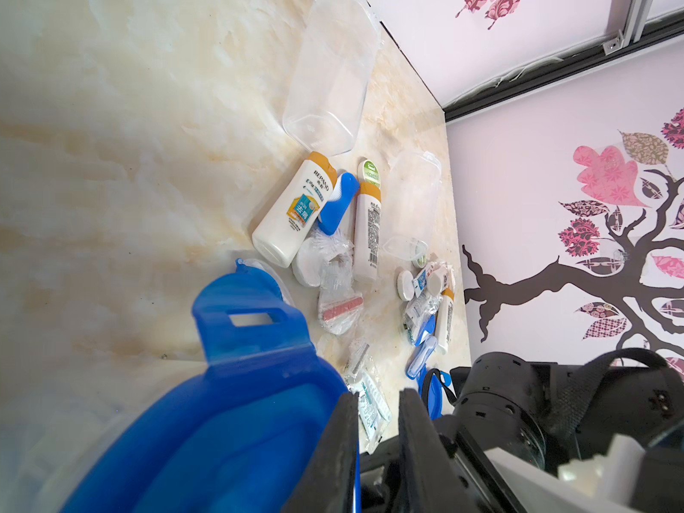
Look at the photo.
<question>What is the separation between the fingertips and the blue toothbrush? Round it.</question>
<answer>approx. 0.26 meters</answer>
